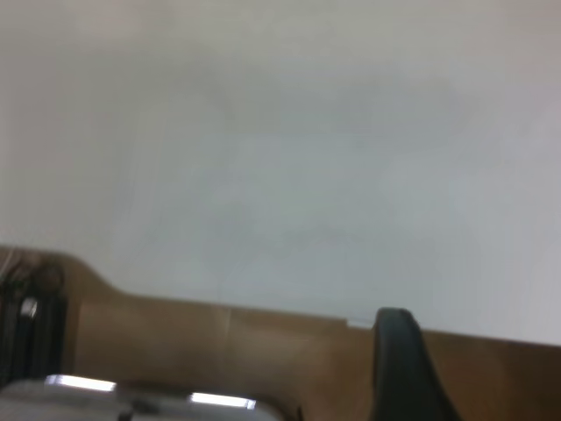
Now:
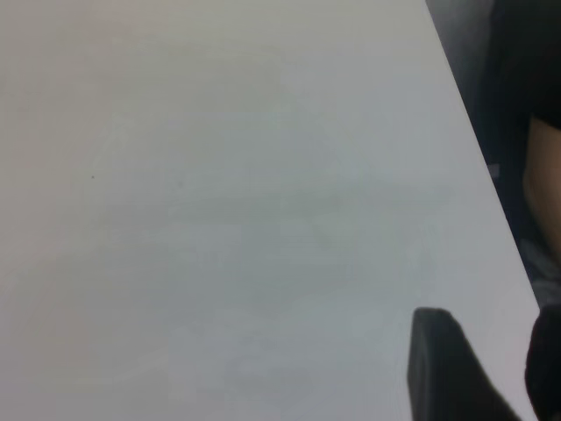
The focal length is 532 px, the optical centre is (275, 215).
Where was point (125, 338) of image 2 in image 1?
[218, 170]
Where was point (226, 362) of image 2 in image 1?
[316, 215]
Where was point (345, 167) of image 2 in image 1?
[492, 17]
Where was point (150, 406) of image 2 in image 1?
[236, 241]
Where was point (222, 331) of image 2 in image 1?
[316, 182]
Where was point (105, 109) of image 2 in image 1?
out of view
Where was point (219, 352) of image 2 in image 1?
[310, 203]
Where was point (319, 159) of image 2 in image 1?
[463, 0]
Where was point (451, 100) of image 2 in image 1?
out of view
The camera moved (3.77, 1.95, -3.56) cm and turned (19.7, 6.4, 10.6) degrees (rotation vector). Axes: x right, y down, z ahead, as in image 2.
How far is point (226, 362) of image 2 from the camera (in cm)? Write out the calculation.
Match in image 1: (316, 215)
Lens distortion: small
Without the rotation = (316, 215) rotated by (-19.7, -6.4, -10.6) degrees = (274, 402)
Parallax in x = 274 - 226 = 48 px
Pixels from centre = 274 - 275 = -1 px
Depth = (focal length × move right - pixels from centre × move ahead) / parallax = (532 × 3.77 - (-1) × (-3.56)) / 48 = (2005.64 - 3.56) / 48 = 2002.08 / 48 = 41.7 cm
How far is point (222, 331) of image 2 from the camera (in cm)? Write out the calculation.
Match in image 1: (316, 182)
Lens distortion: small
Without the rotation = (316, 182) rotated by (-19.7, -6.4, -10.6) degrees = (267, 366)
Parallax in x = 267 - 222 = 45 px
Pixels from centre = 267 - 275 = -8 px
Depth = (focal length × move right - pixels from centre × move ahead) / parallax = (532 × 3.77 - (-8) × (-3.56)) / 45 = (2005.64 - 28.48) / 45 = 1977.16 / 45 = 43.9 cm
